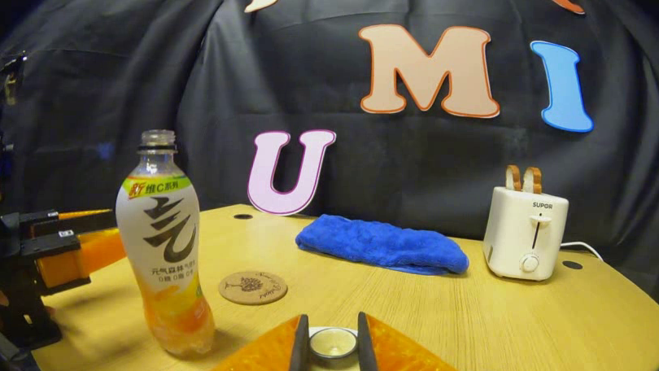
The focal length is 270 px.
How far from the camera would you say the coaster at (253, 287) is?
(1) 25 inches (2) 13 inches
2
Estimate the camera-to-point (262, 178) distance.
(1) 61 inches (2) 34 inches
2
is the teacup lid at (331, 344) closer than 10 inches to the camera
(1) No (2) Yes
2
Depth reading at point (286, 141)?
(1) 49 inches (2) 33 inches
2
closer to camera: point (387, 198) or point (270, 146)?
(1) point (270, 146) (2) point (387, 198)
2
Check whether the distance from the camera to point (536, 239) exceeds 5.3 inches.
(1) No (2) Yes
2
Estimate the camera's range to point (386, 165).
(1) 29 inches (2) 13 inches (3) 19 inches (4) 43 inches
1
